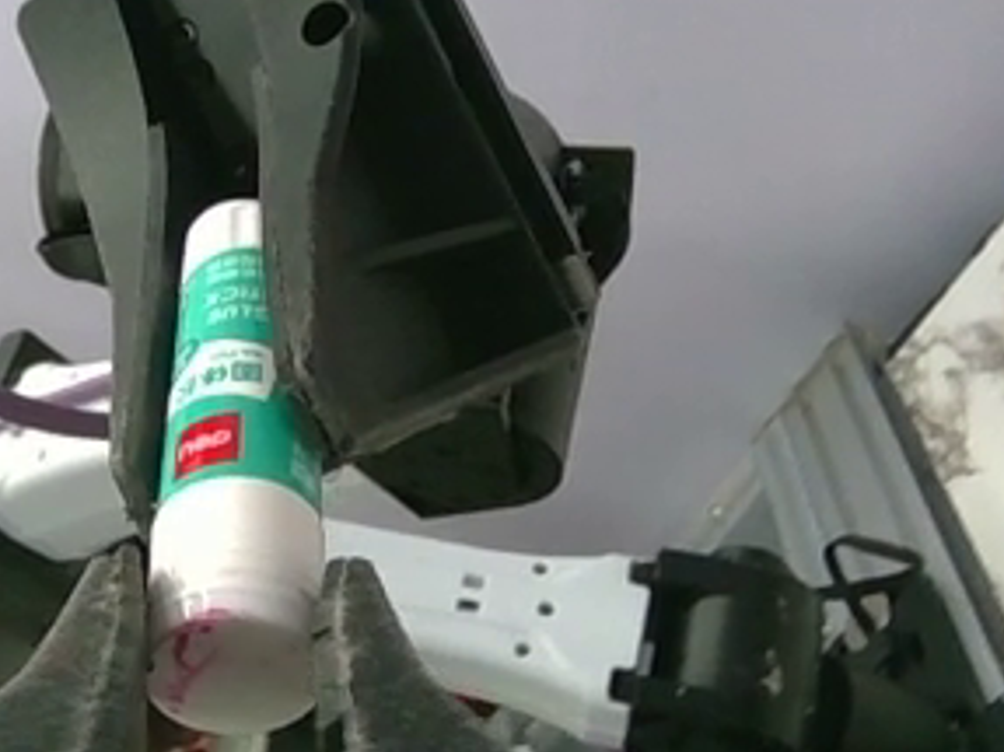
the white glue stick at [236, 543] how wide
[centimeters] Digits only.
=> 1.8
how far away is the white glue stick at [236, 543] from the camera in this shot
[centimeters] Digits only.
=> 14.3
